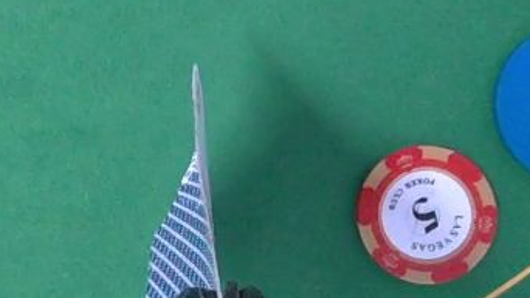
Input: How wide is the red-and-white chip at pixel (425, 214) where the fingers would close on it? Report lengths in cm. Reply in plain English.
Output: The red-and-white chip at pixel (425, 214) is approximately 4.0 cm in width.
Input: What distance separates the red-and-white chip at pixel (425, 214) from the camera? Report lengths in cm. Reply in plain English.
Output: From the lens, the red-and-white chip at pixel (425, 214) is about 17.4 cm away.
